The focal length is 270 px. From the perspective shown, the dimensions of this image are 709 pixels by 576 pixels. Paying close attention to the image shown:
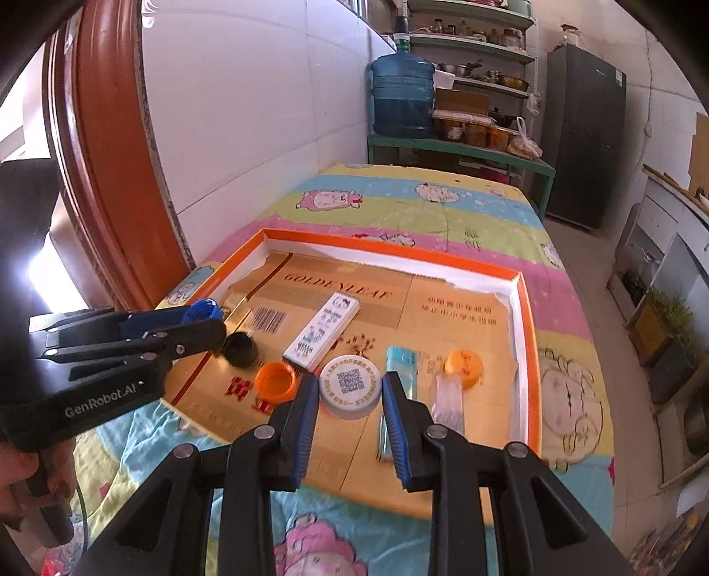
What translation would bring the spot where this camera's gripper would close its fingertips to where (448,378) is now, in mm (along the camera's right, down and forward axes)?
(64, 11, 45)

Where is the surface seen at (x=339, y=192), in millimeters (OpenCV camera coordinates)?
(-24, -224, 486)

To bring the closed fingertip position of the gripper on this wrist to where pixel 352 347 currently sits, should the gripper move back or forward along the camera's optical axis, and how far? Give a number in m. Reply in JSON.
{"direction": "forward", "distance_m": 0.087}

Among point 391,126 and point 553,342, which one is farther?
point 391,126

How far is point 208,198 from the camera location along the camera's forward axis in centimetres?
32.8

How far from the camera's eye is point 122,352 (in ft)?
0.28

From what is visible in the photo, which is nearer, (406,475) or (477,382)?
(406,475)

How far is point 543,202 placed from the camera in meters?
0.90

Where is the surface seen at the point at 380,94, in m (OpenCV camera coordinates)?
(0.116, -0.897, 0.867)

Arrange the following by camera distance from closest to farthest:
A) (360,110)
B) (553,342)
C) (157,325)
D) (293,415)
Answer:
(293,415)
(157,325)
(553,342)
(360,110)

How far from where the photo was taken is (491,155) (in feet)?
2.81

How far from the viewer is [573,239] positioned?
55.70 inches

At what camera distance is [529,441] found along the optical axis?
0.430 feet

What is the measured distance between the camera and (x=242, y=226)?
0.42 metres

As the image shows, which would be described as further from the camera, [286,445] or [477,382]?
[477,382]

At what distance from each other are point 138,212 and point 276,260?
0.19m

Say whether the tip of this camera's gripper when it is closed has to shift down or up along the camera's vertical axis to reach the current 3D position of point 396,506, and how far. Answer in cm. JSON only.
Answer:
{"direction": "down", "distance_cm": 8.2}

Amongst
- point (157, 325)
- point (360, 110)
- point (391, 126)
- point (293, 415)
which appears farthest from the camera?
point (391, 126)

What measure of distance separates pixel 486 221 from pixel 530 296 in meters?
0.18

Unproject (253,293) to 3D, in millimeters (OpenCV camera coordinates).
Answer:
(-101, -17, 267)

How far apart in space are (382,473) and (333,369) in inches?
3.29

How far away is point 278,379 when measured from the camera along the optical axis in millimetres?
193

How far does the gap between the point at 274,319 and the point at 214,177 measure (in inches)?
10.03

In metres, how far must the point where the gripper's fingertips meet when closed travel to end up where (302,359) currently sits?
0.08

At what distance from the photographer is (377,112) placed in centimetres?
93.5

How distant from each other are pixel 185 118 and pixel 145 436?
14.25 inches

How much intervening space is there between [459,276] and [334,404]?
0.675ft
